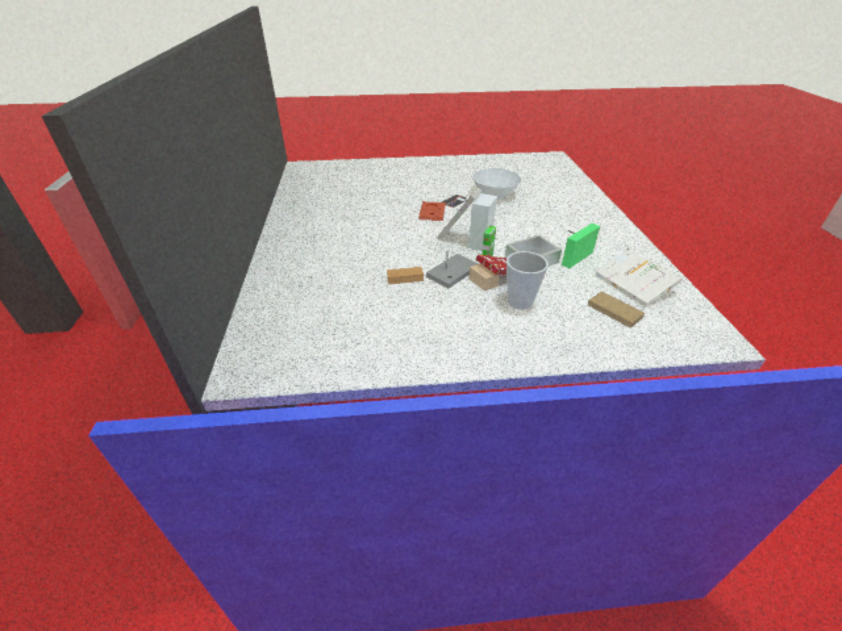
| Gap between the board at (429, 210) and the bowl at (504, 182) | 4.5 inches |
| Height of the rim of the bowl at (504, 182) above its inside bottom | 2.3 inches |
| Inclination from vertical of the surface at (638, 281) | 73° |
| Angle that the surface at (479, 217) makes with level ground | 90° |
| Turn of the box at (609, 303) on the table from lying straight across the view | 49° |
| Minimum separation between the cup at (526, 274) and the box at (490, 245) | 4.9 inches |
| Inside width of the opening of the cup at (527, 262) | 3.1 inches |
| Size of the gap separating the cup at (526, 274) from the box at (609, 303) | 4.5 inches |
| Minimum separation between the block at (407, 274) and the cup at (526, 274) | 7.8 inches |
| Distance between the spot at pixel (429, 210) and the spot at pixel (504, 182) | 12.0 inches |
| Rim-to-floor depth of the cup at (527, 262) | 4.1 inches |
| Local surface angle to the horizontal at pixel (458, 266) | 0° |
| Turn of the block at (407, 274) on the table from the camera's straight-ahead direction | 80° |
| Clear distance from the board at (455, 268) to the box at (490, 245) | 1.0 inches |
